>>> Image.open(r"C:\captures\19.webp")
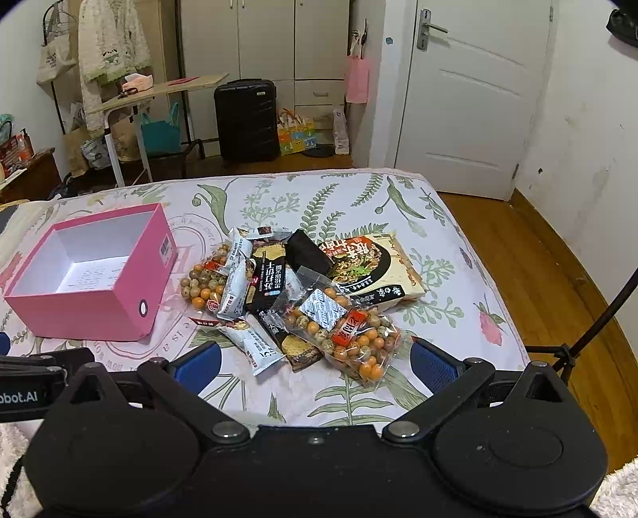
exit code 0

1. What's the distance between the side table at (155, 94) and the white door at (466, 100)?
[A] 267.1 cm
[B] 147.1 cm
[B]
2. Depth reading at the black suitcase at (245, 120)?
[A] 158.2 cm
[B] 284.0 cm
[A]
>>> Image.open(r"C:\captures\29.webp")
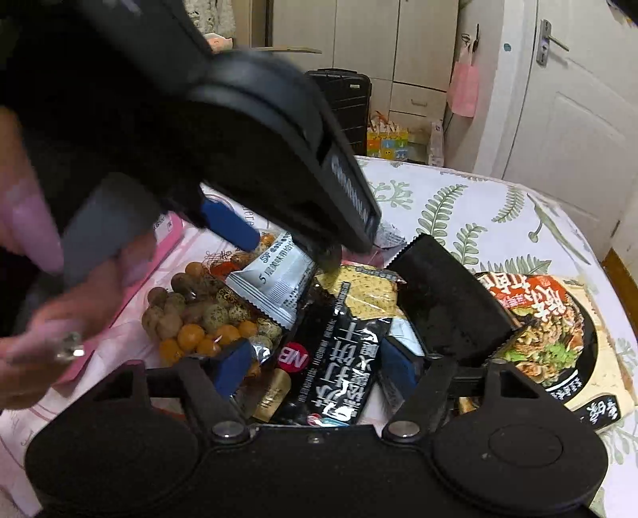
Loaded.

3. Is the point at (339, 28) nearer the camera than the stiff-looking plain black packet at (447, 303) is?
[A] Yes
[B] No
[B]
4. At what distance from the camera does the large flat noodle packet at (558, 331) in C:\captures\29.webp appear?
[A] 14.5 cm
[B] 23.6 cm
[A]
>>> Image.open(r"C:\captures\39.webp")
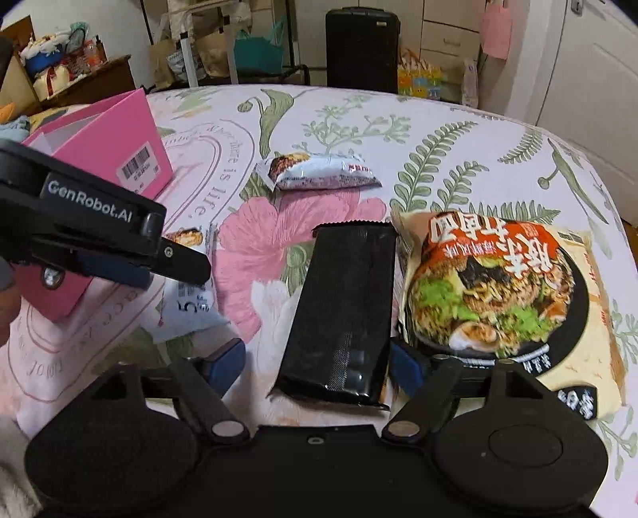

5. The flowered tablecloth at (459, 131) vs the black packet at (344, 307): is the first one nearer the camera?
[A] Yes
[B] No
[B]
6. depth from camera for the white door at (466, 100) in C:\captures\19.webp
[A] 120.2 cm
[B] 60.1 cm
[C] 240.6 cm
[A]
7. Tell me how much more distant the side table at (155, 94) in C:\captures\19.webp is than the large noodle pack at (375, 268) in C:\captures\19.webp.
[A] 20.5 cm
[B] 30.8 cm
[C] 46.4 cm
[C]
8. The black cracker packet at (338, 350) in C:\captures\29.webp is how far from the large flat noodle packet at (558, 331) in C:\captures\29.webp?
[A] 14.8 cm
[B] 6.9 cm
[A]
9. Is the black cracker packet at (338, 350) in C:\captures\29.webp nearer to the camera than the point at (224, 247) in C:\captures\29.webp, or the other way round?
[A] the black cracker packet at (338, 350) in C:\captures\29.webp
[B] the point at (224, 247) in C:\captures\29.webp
[A]
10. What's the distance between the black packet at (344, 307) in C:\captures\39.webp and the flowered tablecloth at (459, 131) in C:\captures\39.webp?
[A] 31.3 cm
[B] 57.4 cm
[A]
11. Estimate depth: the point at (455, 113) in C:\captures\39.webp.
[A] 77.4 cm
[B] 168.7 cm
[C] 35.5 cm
[C]
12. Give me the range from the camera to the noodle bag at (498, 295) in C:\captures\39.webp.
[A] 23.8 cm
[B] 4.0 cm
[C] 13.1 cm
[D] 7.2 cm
[C]
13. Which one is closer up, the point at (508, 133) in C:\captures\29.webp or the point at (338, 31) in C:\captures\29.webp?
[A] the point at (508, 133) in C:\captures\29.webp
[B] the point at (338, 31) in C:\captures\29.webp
[A]
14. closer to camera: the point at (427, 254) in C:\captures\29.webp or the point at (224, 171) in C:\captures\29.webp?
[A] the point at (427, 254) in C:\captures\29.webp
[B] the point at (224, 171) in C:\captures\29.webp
[B]
